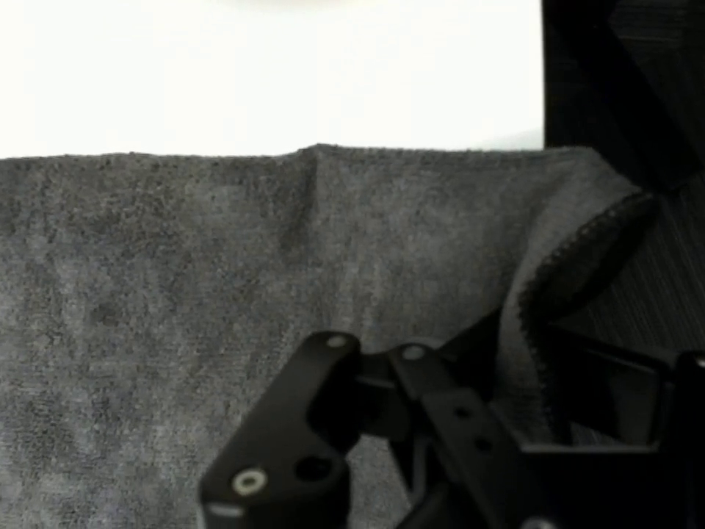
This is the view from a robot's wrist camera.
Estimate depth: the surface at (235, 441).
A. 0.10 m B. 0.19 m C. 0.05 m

A. 0.10 m

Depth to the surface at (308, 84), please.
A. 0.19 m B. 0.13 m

A. 0.19 m

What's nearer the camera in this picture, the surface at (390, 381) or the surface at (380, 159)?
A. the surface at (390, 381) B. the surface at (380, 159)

A. the surface at (390, 381)

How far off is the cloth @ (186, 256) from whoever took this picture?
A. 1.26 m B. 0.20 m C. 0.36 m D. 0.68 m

B. 0.20 m

